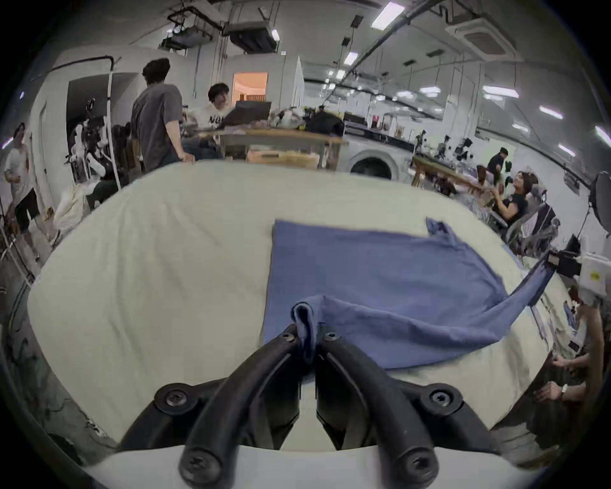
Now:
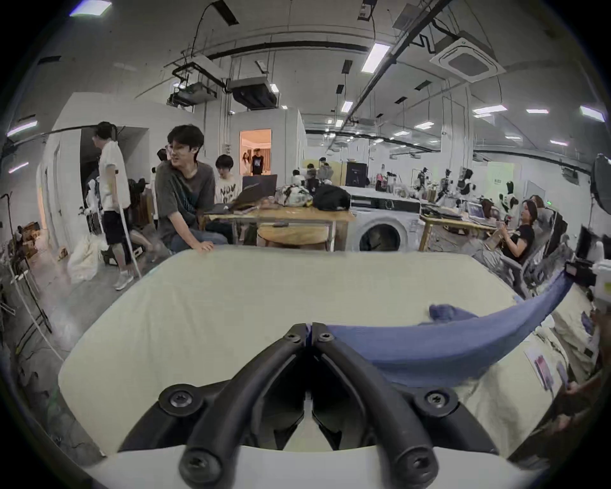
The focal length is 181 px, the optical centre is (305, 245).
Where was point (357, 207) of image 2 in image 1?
[351, 135]
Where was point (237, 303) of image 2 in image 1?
[219, 193]
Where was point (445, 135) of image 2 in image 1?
[450, 104]
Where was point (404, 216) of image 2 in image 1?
[397, 152]
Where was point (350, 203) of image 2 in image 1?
[344, 131]
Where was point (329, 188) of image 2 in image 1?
[323, 116]
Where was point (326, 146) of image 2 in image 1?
[324, 97]
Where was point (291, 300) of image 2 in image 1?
[277, 192]
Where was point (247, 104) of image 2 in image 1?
[244, 47]
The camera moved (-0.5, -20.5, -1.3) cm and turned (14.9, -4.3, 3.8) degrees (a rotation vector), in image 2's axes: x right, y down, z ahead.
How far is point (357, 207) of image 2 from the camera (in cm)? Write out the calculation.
In image 1: (351, 135)
Lens distortion: too large to triangulate
Depth by eye ~ 123.1 cm
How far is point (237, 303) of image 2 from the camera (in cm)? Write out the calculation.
In image 1: (219, 193)
Lens distortion: too large to triangulate
Depth by eye ~ 56.7 cm
